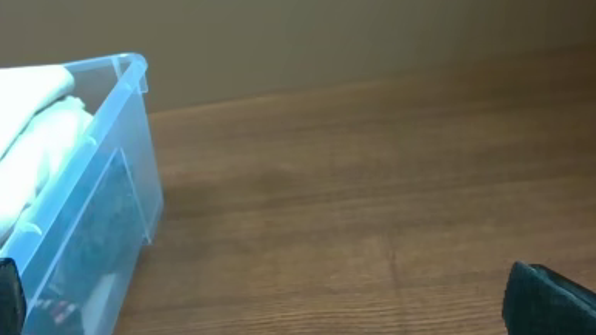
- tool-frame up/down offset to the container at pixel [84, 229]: Down 118 mm.
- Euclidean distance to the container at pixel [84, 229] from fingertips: 230 mm.
